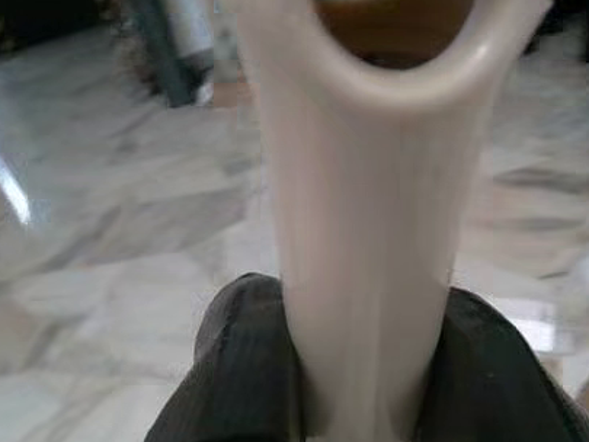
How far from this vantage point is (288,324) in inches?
3.04

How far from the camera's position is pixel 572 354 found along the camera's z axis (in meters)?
0.991

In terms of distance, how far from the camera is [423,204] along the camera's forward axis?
0.199 ft

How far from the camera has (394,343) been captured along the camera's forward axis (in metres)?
0.072

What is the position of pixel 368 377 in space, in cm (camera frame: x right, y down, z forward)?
(1.0, 2.0, 7.5)

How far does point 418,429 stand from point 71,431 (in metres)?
1.160

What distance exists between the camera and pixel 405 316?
2.73 inches

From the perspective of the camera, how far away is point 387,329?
0.229ft

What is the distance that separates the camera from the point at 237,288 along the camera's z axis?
0.311 feet

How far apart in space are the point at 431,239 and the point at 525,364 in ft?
0.072

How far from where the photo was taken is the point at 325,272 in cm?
6.6

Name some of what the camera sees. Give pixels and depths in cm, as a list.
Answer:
- cream broom handle (368, 227): 6.1 cm

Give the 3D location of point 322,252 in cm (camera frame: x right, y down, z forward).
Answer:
(0.3, 0.3, 6.5)
